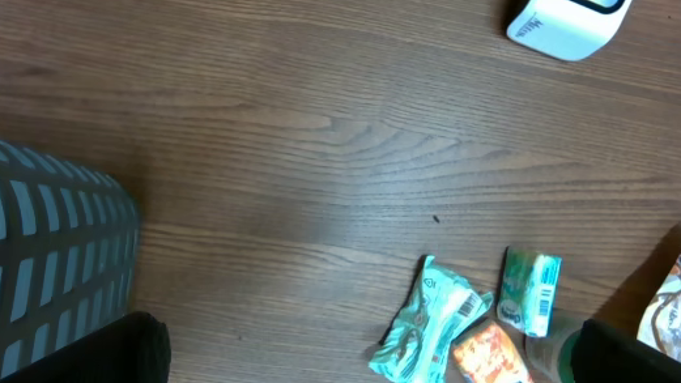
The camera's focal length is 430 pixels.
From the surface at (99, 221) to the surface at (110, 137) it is 14.9 cm.
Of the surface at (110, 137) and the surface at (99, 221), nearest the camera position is the surface at (99, 221).
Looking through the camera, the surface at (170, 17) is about 40.2 cm away.
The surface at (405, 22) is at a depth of 41.9 cm.
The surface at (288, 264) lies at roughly 40.9 cm from the camera.
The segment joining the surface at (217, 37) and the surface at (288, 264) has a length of 22.5 cm.
